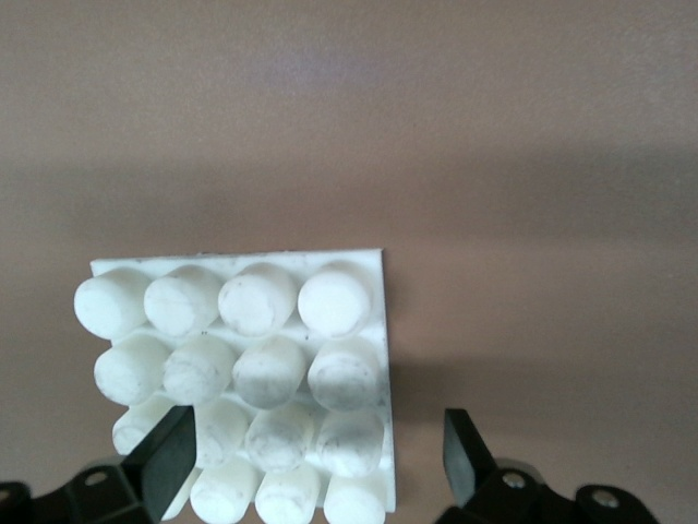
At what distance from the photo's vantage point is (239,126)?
160 mm

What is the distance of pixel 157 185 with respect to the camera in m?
0.173

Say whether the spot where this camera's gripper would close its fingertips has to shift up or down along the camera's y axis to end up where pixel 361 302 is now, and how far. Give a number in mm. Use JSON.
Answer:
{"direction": "up", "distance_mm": 46}

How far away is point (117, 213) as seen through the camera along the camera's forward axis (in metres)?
0.180

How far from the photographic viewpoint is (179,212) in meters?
0.175

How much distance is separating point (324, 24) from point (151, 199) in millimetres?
98

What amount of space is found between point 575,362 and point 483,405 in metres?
0.041

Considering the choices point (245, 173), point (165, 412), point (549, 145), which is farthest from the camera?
point (165, 412)

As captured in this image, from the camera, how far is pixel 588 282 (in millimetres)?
156

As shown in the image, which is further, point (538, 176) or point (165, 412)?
point (165, 412)

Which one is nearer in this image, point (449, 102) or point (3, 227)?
point (449, 102)

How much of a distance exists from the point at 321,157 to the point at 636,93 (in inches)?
4.24

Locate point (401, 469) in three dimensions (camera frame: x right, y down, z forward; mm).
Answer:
(23, 97, 197)

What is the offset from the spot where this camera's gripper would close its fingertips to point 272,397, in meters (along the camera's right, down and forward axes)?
(-0.021, -0.006, 0.005)

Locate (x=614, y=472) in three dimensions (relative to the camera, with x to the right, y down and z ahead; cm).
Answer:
(11.2, 8.9, 17.8)

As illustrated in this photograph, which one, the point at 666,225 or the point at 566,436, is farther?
the point at 566,436

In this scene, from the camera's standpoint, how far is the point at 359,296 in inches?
5.96

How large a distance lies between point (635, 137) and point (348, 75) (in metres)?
0.099

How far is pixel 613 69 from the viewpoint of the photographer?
0.443 feet

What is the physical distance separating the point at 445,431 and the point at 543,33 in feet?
0.446

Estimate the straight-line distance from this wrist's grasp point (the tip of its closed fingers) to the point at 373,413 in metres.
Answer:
0.026

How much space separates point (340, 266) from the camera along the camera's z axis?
158 millimetres

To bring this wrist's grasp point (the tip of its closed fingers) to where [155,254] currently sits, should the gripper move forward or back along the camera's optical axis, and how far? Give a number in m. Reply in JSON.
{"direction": "forward", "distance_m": 0.020}

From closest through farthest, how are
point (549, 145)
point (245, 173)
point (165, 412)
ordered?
point (549, 145)
point (245, 173)
point (165, 412)

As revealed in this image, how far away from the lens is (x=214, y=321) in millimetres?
182

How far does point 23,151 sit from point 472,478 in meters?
0.212

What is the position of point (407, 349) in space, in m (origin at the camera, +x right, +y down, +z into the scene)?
(0.023, 0.036, 0.177)
